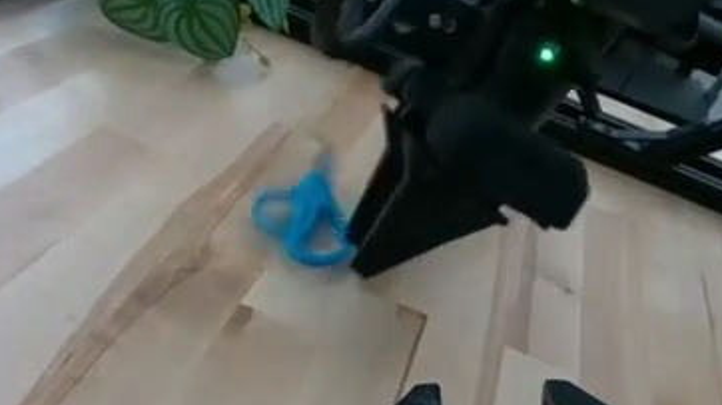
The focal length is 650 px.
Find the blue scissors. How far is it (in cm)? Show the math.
Pixel: (296, 210)
Edge pixels: (256, 224), (337, 206)
Apparent span = √((337 − 256)² + (224 − 206)²) = 83 px
Real span ≈ 4.8 cm
Depth = focal length × real span ÷ apparent span = 650 × 4.8 ÷ 83 = 37.6 cm
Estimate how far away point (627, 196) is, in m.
0.531
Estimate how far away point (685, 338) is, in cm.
40.5
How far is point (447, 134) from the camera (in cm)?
23.6
